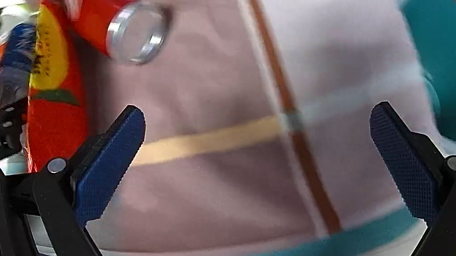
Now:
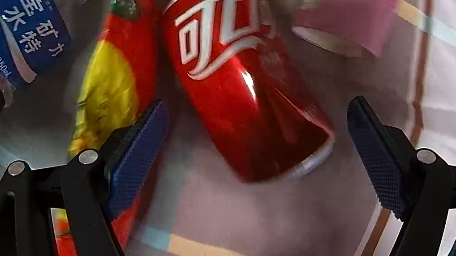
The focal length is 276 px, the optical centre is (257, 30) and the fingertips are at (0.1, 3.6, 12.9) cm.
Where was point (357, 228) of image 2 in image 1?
[250, 80]
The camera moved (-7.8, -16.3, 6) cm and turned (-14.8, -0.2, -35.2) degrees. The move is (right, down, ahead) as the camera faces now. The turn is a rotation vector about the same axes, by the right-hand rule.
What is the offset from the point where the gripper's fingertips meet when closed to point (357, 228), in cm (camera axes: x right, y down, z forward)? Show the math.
Match in image 1: (250, 80)
Lens distortion: too large to triangulate
Estimated depth ≈ 14.7 cm
Right of the camera ≈ 7.0 cm
Down from the camera ≈ 13.9 cm
Offset = (right, down, depth) − fingertips = (7.0, 13.9, 14.7) − (0.1, 3.6, 12.9) = (6.9, 10.3, 1.8) cm
Between the fingers? no
